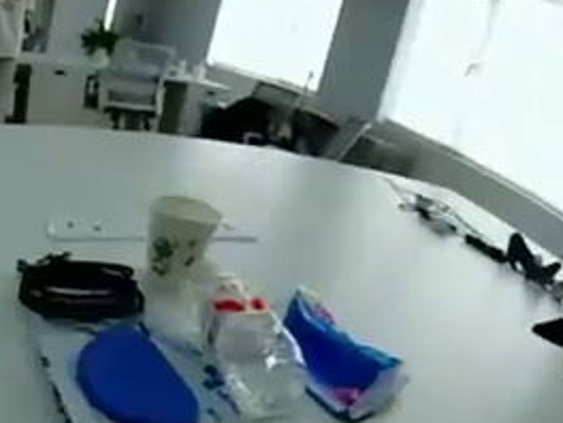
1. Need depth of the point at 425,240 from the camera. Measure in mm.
992
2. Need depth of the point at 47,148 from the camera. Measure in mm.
772
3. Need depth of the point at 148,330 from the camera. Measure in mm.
357
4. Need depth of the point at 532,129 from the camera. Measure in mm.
2254
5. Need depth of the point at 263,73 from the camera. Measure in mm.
3942
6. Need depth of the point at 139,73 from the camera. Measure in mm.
3132
